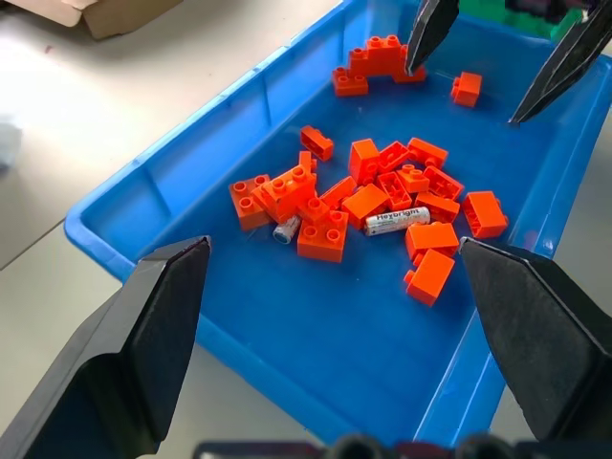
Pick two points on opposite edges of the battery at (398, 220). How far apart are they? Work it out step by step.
Real size ≈ 4.4 cm
Edge pixels: (364, 227), (429, 214)
Size in pixels = √((429 - 364)² + (227 - 214)²) = 66 px
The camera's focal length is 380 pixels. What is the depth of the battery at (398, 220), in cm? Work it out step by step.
Distance from the camera = focal length × real size / size in pixels = 380 × 4.4 / 66 = 25.3 cm
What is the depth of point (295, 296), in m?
0.23
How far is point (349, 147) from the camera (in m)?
0.30
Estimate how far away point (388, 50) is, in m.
0.32
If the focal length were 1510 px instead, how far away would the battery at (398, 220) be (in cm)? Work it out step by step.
Distance from the camera = focal length × real size / size in pixels = 1510 × 4.4 / 66 = 100.7 cm
